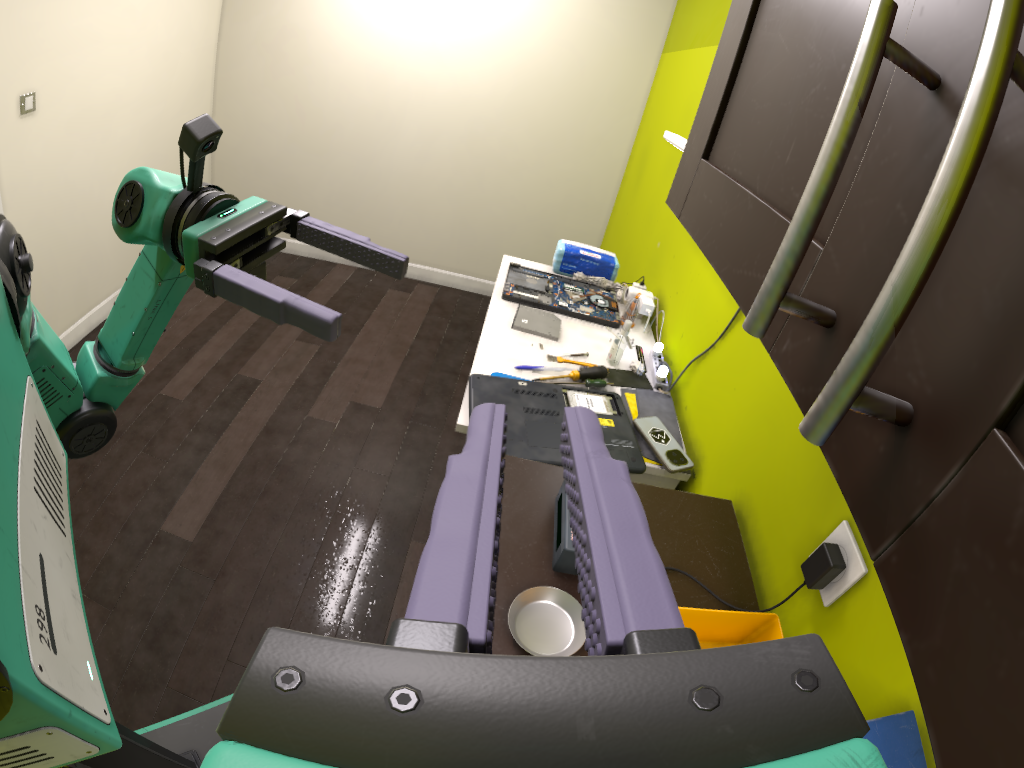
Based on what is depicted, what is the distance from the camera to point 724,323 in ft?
3.363

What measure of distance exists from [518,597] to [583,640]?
9.6cm

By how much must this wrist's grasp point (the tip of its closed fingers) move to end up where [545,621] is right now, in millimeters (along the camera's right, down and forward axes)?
(34, 278, 386)

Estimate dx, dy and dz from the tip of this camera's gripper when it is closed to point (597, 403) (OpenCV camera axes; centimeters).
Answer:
(18.7, 2.9, 93.2)

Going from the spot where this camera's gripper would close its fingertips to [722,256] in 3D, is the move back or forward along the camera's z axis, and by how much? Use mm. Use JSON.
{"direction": "forward", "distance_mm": 176}

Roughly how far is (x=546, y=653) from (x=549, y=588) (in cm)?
8.5

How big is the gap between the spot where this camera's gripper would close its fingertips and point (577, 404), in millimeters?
923

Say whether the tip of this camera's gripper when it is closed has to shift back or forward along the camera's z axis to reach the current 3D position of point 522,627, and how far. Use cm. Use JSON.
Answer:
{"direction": "forward", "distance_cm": 37.4}

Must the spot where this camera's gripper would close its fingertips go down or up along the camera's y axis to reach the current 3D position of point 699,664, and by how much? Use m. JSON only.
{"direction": "down", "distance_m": 0.022}

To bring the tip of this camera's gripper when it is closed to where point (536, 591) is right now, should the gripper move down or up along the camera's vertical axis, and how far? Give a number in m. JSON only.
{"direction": "down", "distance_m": 0.244}

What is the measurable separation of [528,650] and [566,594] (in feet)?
0.298

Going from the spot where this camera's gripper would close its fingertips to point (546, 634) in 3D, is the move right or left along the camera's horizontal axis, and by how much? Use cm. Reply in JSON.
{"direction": "right", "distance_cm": 3.4}

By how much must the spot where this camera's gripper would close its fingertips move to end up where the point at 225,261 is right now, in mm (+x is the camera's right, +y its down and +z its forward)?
(-210, -102, 130)

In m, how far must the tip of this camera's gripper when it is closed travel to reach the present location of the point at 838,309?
0.159

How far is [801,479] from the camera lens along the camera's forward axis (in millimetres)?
639

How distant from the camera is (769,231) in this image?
275 mm

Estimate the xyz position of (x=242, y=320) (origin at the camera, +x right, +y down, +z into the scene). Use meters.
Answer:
(-1.415, -0.333, 2.288)

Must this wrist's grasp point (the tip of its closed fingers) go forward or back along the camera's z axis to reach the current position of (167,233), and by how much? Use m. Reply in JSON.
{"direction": "forward", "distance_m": 0.127}

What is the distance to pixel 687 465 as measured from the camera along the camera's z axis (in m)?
0.987

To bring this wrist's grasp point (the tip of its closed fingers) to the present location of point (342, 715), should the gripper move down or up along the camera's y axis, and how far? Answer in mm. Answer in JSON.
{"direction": "down", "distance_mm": 24}
